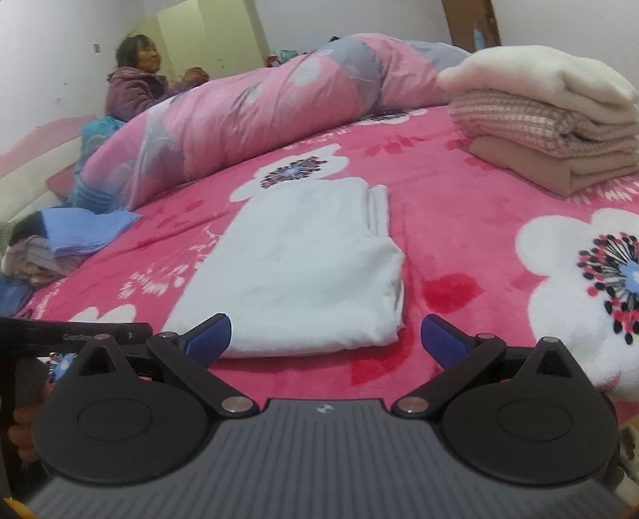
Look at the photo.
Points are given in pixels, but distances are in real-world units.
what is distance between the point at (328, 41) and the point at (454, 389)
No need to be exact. Somewhere around 106 inches.
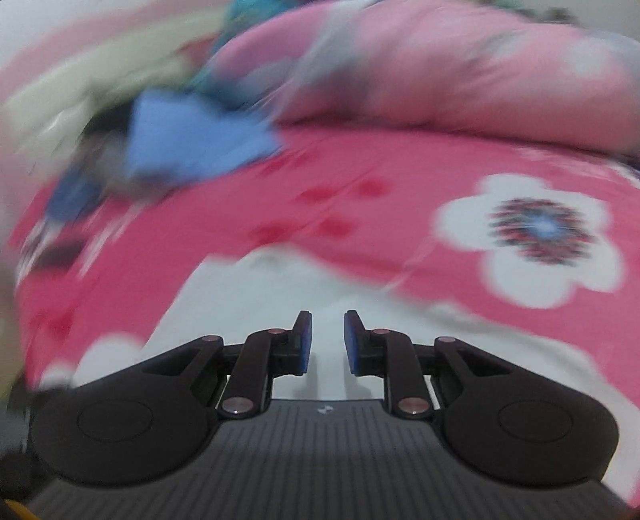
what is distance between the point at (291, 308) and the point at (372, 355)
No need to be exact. Somewhere around 6 inches.
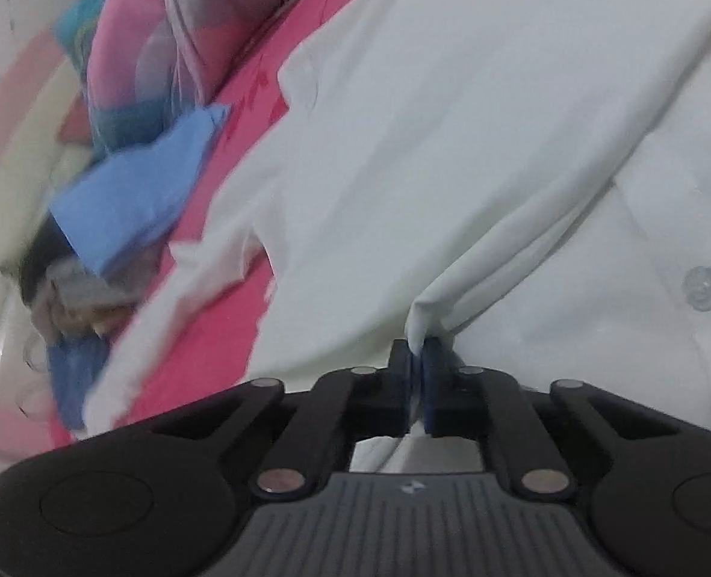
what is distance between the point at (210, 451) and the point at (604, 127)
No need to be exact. Somewhere around 5 inches.
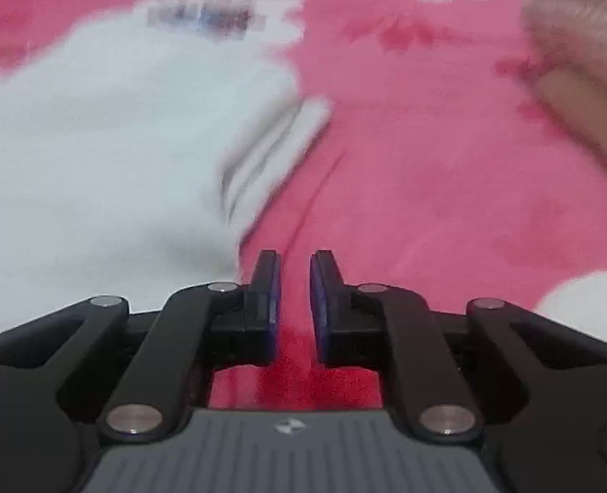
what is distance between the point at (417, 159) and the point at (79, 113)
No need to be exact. Somewhere around 8 inches.
